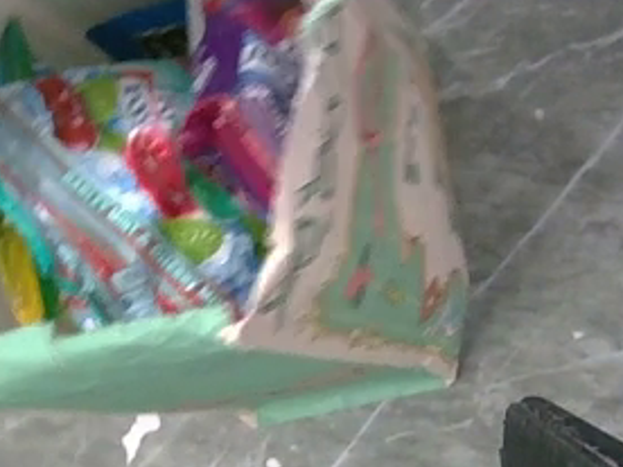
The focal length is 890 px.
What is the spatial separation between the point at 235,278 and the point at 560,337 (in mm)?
180

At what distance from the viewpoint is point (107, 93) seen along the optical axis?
35.4 cm

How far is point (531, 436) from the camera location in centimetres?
13.8

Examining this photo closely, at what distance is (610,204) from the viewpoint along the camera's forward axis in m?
0.43

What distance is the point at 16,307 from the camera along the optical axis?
32.1 centimetres

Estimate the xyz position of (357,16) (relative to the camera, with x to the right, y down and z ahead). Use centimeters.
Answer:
(1.2, -5.6, 23.8)

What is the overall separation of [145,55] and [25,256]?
13.4 centimetres

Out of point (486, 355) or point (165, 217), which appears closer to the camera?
point (165, 217)

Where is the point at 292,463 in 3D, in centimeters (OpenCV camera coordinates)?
(-1.0, 12.4, 46.8)

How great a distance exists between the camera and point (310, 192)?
0.21 meters

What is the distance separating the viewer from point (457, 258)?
38.2 cm

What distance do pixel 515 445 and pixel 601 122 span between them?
315 mm

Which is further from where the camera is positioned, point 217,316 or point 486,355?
point 486,355

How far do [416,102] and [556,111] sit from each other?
6.09 inches

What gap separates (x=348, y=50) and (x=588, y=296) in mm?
245

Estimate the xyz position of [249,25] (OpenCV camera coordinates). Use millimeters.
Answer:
(-22, -71, 309)

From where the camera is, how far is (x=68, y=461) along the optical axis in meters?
0.51

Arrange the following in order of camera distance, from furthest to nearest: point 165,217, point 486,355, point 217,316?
point 486,355 → point 165,217 → point 217,316

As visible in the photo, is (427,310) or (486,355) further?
(486,355)

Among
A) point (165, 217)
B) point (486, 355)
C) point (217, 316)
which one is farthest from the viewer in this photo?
point (486, 355)

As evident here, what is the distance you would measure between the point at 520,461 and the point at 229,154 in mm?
178

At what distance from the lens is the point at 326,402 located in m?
0.46

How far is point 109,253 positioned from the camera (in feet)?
1.08
